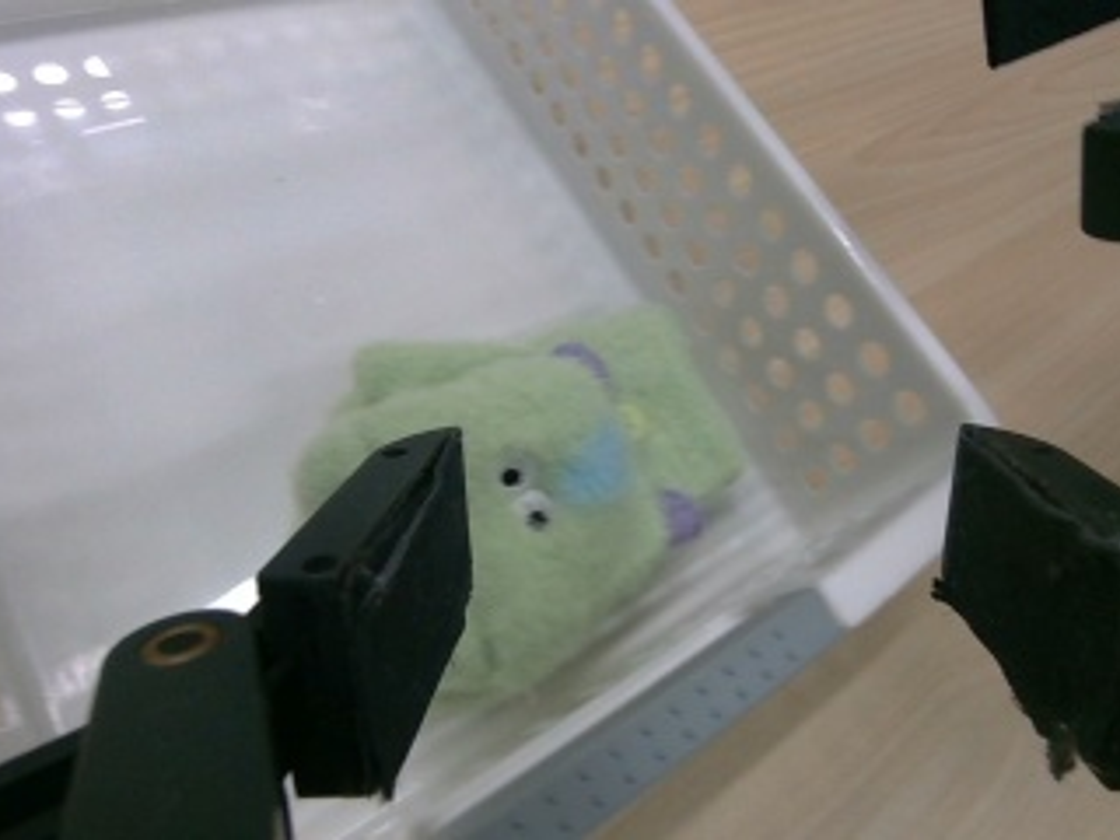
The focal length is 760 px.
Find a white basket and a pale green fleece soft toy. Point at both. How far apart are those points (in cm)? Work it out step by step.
White basket: pixel (236, 187), depth ≈ 23.8 cm
Pale green fleece soft toy: pixel (603, 442), depth ≈ 17.7 cm
Gap in the image plane ≈ 14.4 cm
Depth gap = 23.8 − 17.7 = 6.1 cm
Total distance = √(gap in the image plane² + depth gap²) = √(14.4² + 6.1²) = 15.6 cm
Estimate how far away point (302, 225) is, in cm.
23.9
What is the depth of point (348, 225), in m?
0.244
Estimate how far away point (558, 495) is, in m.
0.169
